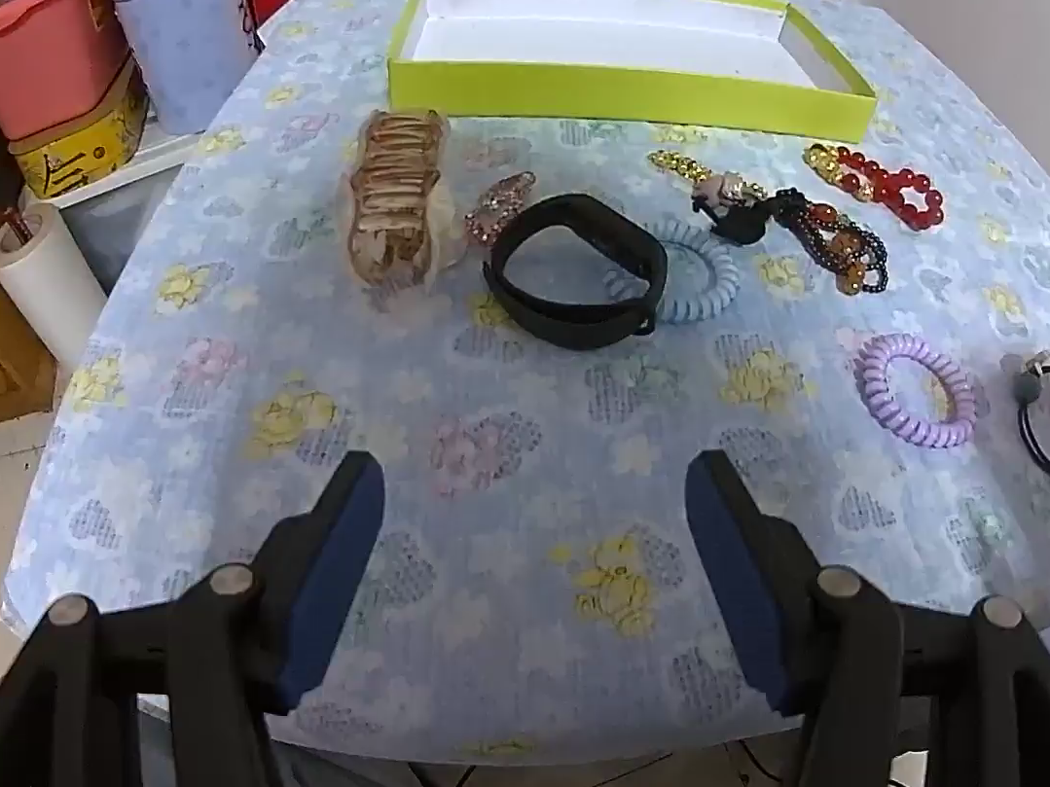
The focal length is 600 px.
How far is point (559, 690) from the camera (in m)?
0.130
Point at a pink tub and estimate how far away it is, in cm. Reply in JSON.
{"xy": [45, 53], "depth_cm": 54.4}
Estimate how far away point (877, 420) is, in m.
0.189
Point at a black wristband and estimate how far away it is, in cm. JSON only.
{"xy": [569, 325], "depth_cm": 19.5}
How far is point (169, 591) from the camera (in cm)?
13.7
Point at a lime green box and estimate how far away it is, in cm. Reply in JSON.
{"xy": [488, 44], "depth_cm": 36.7}
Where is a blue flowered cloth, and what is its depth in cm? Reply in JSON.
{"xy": [531, 615], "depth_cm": 14.4}
